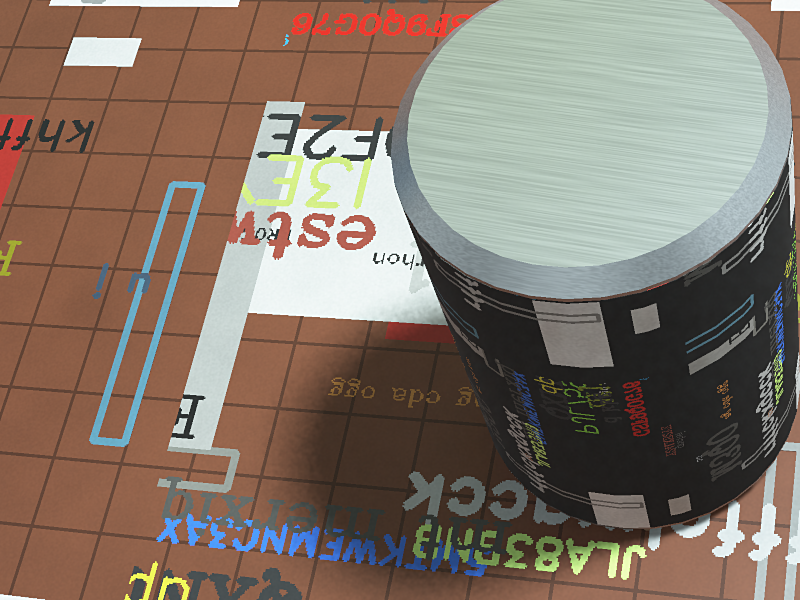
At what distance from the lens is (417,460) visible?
0.395 m

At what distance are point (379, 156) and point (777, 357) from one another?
5.75 inches

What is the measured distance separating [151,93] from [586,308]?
0.223 meters

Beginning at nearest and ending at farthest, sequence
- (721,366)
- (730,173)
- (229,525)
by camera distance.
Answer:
(730,173) < (721,366) < (229,525)

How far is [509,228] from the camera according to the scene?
291mm

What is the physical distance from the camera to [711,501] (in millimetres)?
363

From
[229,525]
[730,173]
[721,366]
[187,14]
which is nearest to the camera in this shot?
[730,173]

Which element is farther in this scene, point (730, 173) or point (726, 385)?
point (726, 385)

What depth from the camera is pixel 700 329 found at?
11.86 inches

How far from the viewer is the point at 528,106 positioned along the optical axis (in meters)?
0.304

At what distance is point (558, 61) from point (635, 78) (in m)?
0.015

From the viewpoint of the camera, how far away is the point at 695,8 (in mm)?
307

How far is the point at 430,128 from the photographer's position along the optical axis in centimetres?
30.6

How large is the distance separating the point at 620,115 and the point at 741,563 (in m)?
0.119

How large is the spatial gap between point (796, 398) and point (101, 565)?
0.170 meters

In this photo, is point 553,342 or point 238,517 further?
point 238,517

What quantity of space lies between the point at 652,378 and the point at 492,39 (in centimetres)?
7.1

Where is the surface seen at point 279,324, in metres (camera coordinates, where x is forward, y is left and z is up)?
(0.424, 0.031, -0.006)

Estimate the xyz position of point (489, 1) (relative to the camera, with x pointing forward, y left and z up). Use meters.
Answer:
(0.465, -0.025, 0.084)

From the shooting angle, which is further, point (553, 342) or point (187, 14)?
point (187, 14)

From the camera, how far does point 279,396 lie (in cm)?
41.3

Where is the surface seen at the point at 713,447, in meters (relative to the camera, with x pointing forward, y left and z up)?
(0.342, -0.065, -0.031)

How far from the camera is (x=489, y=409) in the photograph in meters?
0.354
